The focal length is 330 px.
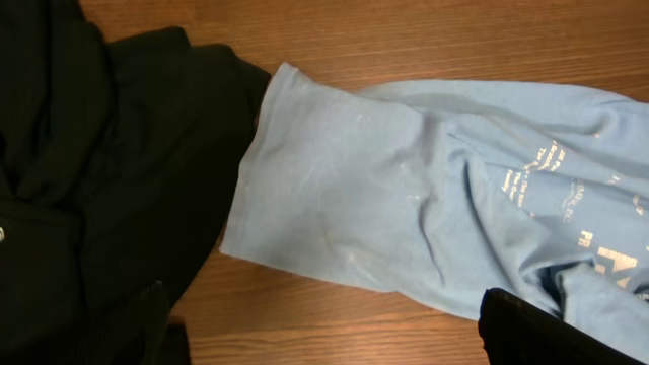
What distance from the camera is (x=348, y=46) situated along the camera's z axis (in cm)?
31.0

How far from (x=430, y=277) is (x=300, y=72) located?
23.4 cm

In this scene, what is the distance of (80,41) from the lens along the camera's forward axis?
284 mm

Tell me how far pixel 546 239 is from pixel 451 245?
0.316 ft

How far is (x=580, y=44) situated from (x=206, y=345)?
46.8cm

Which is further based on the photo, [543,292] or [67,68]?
[543,292]

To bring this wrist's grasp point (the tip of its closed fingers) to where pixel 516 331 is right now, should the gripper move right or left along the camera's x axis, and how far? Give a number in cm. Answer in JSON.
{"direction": "right", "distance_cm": 4.7}

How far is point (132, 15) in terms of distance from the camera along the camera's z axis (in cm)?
30.0

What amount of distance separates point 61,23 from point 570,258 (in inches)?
20.70

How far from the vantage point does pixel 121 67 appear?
29.3 cm

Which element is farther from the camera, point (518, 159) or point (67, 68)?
point (518, 159)

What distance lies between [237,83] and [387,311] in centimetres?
25.8

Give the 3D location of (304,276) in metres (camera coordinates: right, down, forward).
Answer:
(-0.019, 0.090, 0.318)

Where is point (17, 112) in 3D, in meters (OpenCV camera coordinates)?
(-0.263, -0.061, 0.280)

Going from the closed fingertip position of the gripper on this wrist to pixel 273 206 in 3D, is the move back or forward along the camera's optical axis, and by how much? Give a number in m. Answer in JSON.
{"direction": "forward", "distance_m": 0.218}

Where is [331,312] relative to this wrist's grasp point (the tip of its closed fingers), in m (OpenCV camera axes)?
(0.007, 0.092, 0.225)

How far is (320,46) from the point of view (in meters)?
0.309

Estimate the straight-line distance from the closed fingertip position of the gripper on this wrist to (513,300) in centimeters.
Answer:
5.0

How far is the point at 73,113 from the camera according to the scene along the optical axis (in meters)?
0.278

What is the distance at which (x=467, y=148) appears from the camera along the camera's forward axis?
319 mm

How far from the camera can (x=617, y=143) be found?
32.4 cm

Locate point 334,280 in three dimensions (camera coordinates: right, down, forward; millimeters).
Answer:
(9, 94, 319)

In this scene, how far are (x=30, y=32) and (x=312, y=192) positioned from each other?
0.278m

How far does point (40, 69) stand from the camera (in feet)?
0.912
